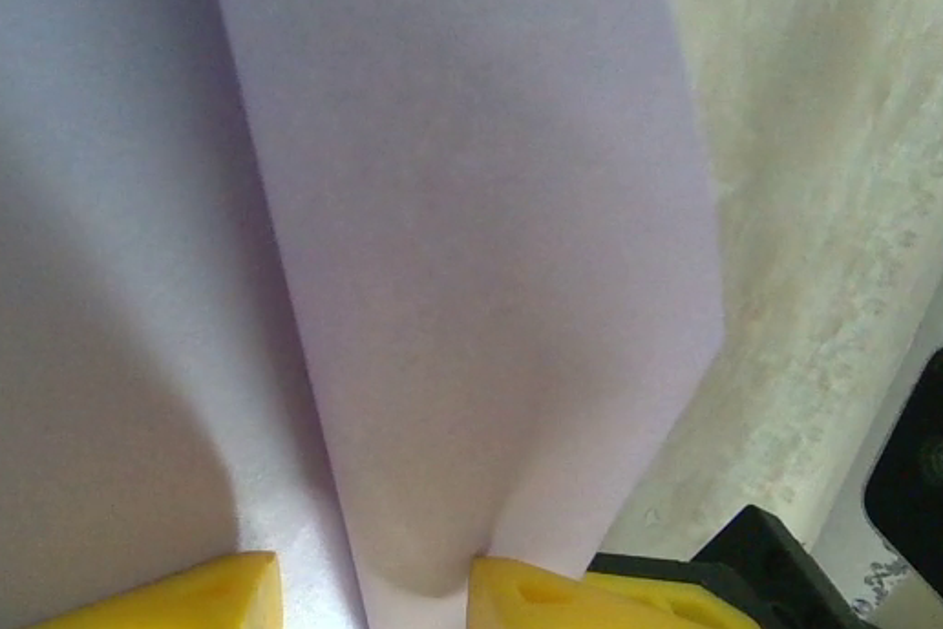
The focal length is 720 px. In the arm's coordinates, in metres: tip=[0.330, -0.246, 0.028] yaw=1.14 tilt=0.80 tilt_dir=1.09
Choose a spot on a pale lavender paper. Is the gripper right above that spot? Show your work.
Pale lavender paper: pixel (457, 52)
Spot straight below the gripper: (313, 542)
Offset right in the picture ≈ 0.024 m
Offset up in the picture ≈ 0.062 m
Picture right, in the arm's axes = (cos(yaw), sin(yaw)) = (cos(1.14), sin(1.14)) = (0.418, 0.909)
Picture up, in the arm's axes = (-sin(yaw), cos(yaw)) = (-0.909, 0.418)
Move = offset right × picture right + offset up × picture up = 0.024 × (0.418, 0.909) + 0.062 × (-0.909, 0.418) = (-0.046, 0.048) m
Target = tip + move = (0.330, -0.246) + (-0.046, 0.048) = (0.284, -0.198) m
Length of the move = √((-0.046)² + 0.048²) = 0.066 m
Lined up (within 0.02 m)? 0.066 ≥ 0.02, so no
